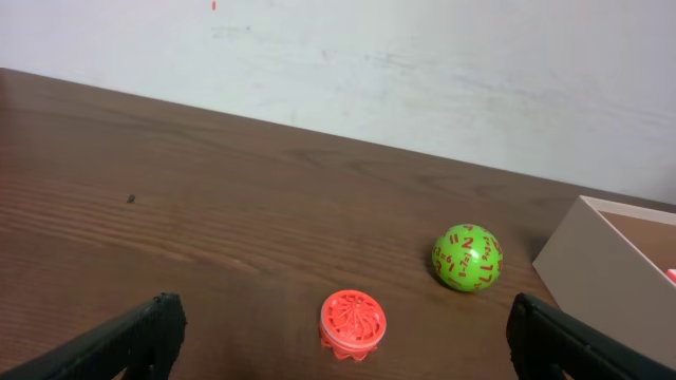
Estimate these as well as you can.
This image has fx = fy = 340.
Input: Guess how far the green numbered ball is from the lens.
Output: The depth is 316 millimeters.
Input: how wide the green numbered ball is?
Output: About 61 millimeters across.
